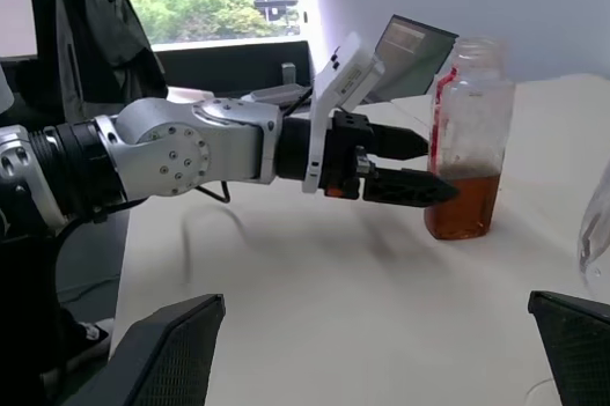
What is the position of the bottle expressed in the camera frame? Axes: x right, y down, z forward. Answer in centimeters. (10.4, -12.3, 33.5)
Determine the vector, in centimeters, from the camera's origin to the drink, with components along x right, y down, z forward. (11.5, -4.1, 40.3)
